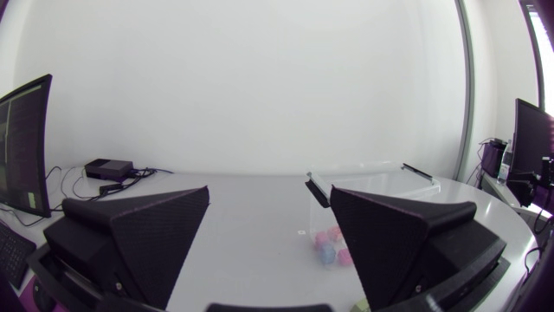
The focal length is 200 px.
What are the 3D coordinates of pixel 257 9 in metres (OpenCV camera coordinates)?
(-0.046, -0.535, 0.665)

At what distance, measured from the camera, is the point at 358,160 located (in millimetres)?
846

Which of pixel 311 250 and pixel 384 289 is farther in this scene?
pixel 311 250

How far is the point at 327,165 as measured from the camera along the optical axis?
2.738 feet

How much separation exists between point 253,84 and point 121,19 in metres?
0.752

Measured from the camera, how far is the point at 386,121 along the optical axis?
0.817 meters

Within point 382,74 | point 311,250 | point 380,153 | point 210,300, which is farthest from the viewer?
point 380,153

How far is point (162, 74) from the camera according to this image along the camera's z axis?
2.275 feet

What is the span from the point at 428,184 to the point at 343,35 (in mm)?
673

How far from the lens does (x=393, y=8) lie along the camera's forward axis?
0.687 metres

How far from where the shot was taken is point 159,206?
2.57 inches

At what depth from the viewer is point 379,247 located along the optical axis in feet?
0.203

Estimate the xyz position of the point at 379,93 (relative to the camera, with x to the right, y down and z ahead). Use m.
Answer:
(0.510, -0.222, 0.783)

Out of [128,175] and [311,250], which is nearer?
[311,250]

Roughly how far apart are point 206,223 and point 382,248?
0.491 metres

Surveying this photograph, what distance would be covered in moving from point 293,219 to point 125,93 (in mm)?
853

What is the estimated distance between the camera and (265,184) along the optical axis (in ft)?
2.403
